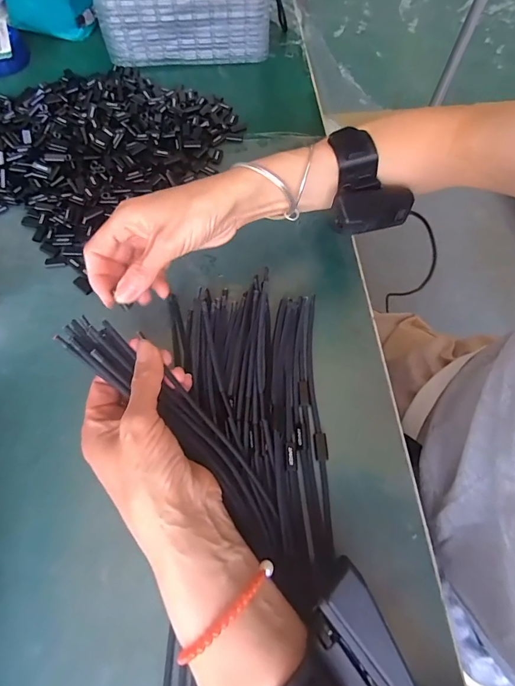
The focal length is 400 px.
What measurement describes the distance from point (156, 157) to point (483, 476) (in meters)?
0.41

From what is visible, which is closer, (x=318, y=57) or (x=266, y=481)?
(x=266, y=481)

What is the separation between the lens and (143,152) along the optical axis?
1.332ft

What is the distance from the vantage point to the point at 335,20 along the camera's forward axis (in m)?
1.76

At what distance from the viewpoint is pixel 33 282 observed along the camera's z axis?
379 millimetres

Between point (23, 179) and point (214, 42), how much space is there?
0.30 meters

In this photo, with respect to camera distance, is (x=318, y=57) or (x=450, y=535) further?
(x=318, y=57)

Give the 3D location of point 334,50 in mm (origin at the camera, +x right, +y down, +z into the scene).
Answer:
(381, -1446, 1754)

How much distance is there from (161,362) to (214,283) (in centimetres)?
11.6

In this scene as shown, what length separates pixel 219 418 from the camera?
1.014ft

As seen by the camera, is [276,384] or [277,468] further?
[276,384]

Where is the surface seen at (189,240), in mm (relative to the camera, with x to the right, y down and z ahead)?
(-52, -80, 294)

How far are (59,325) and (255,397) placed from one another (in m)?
0.19

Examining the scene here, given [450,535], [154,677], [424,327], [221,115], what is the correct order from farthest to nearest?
1. [424,327]
2. [221,115]
3. [450,535]
4. [154,677]

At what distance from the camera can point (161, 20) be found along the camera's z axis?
0.43 m

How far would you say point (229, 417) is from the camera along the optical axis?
31.5cm

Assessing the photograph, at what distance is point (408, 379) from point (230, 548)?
28.6 centimetres

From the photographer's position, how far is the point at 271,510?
30.3 centimetres

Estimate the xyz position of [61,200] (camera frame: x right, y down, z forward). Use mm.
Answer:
(-203, -151, 394)

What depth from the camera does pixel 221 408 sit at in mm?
314

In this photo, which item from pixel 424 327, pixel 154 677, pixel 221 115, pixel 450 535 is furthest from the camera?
pixel 424 327

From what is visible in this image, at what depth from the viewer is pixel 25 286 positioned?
0.38 metres

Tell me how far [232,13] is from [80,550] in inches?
22.37
